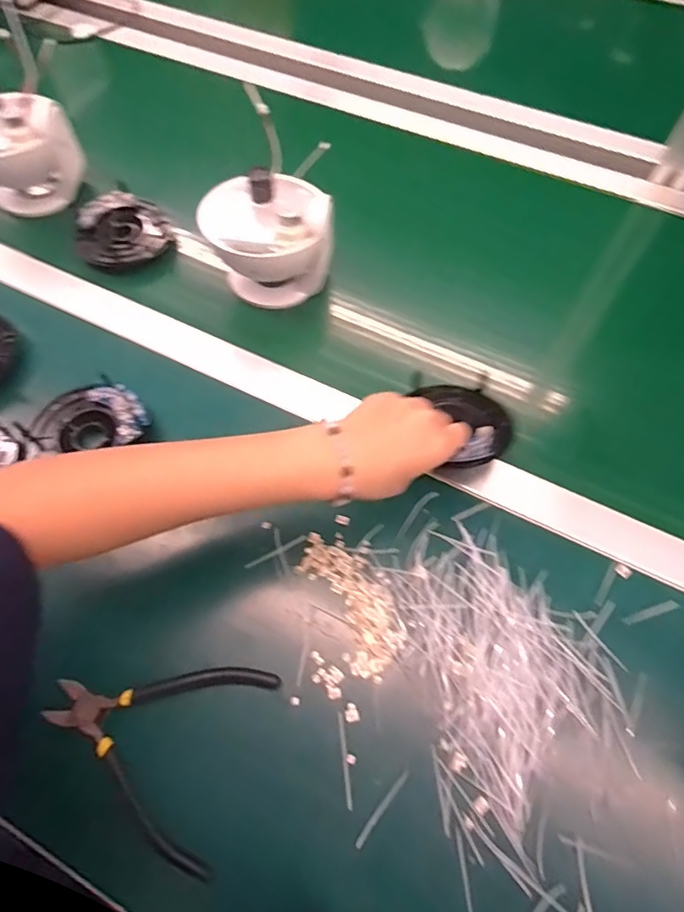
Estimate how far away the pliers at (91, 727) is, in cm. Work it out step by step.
Opposite edges: (57, 685), (281, 685)
Actual size across the view ≈ 14.8 cm
Size in the image = 281 − 57 = 224 px
Focal length ≈ 510 px
Distance = focal length × actual size ÷ size in the image = 510 × 14.8 ÷ 224 = 33.7 cm
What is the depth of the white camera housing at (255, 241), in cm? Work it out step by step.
Opposite edges: (195, 221), (333, 221)
Actual size across the view ≈ 13.2 cm
Size in the image = 333 − 195 = 138 px
Distance = focal length × actual size ÷ size in the image = 510 × 13.2 ÷ 138 = 48.8 cm
